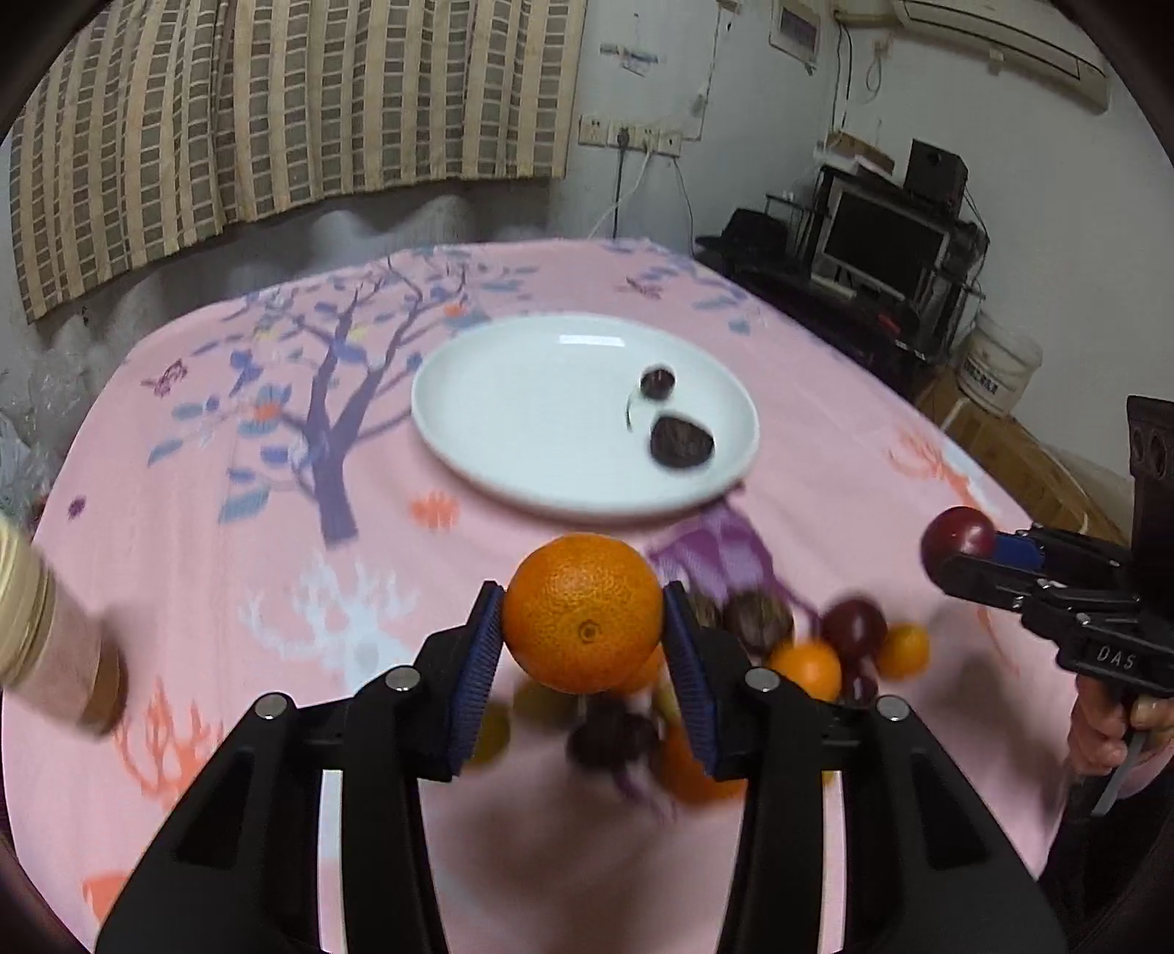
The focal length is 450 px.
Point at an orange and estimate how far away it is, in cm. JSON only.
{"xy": [584, 613], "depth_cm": 10.3}
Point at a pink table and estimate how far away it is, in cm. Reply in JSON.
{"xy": [221, 588], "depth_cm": 19.7}
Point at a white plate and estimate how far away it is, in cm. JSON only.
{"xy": [529, 419], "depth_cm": 33.3}
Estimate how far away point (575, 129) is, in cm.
91.2
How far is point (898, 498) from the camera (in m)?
0.311
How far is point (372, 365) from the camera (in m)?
0.376
